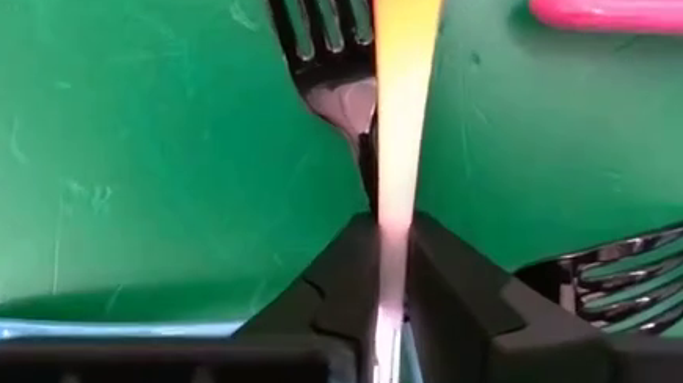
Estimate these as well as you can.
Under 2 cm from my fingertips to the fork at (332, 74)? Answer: No.
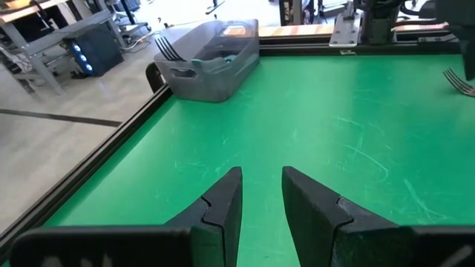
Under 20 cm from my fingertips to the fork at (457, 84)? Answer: No.
